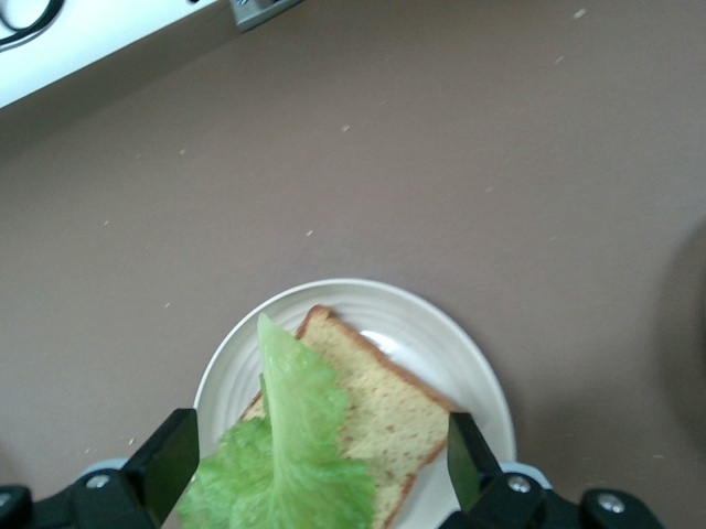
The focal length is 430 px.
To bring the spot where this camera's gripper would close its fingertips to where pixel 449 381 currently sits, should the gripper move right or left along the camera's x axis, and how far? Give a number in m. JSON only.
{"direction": "right", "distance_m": 0.068}

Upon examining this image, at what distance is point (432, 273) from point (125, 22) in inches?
14.75

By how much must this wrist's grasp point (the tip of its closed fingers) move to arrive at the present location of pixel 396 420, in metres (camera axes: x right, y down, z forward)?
(0.035, 0.030, 0.085)

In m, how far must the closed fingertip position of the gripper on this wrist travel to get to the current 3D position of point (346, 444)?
0.098

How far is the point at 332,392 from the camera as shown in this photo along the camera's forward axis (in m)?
0.237

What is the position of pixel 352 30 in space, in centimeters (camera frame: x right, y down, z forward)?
(-0.3, -18.5, 33.2)

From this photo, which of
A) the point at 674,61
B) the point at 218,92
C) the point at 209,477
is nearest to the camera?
the point at 209,477

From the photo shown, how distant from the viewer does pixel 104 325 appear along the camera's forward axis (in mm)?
337

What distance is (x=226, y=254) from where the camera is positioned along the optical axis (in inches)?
12.68

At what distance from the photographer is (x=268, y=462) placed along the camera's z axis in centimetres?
23.5

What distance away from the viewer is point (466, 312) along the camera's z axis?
0.272 metres

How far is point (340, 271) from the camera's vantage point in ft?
0.978

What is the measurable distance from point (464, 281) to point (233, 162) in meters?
0.200

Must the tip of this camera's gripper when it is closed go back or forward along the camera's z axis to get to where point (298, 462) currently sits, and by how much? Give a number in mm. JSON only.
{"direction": "forward", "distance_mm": 65}

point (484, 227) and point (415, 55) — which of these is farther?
point (415, 55)

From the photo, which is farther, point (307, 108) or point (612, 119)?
point (307, 108)

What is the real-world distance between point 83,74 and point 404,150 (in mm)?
319

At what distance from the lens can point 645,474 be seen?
9.19 inches

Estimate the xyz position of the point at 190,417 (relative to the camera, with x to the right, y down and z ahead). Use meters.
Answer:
(-0.056, 0.051, 0.143)

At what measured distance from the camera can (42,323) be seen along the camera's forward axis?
35.3cm

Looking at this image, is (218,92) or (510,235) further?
(218,92)

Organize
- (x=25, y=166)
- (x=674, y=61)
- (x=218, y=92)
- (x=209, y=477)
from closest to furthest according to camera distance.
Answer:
(x=209, y=477) → (x=674, y=61) → (x=218, y=92) → (x=25, y=166)

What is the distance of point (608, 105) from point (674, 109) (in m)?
0.037

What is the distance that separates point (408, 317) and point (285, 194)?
0.133 m

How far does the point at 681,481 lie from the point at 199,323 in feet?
1.031

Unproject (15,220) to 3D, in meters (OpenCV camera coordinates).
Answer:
(-0.306, -0.041, 0.381)

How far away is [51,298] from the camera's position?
35.5 centimetres
